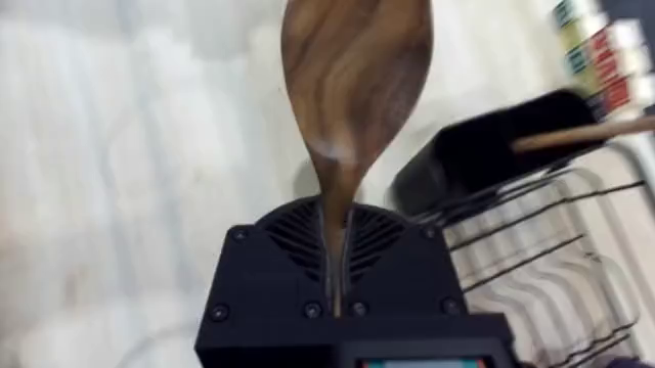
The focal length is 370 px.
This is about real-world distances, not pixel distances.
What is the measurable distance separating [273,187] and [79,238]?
179 mm

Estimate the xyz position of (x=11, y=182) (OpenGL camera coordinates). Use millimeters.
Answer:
(-288, -3, -337)

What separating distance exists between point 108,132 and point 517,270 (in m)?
0.440

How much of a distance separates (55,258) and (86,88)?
0.162 metres

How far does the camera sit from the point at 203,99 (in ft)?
1.253

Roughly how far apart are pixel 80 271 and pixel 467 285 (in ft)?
1.211

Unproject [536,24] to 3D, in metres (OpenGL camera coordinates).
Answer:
(0.258, 0.195, -0.471)

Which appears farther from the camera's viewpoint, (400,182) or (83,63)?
(83,63)

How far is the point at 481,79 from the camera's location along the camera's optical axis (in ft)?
1.453

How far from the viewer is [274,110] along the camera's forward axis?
0.393 m

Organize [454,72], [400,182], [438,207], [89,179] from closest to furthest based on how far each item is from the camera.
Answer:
[438,207]
[400,182]
[89,179]
[454,72]

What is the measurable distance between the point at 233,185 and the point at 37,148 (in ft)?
0.593

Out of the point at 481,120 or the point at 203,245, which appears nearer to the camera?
the point at 481,120

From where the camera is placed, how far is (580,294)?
1.341ft

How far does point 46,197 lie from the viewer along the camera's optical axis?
0.339 meters

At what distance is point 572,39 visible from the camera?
18.02 inches

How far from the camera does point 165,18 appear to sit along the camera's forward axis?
392 millimetres

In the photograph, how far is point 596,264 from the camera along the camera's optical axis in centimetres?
42.0

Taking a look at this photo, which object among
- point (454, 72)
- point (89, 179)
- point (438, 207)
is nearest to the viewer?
point (438, 207)

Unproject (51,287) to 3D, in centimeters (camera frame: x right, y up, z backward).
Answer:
(-24.4, -9.5, -32.5)

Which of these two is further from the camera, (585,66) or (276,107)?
(585,66)

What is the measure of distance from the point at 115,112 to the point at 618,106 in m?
0.536

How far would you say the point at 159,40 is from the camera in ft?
1.267
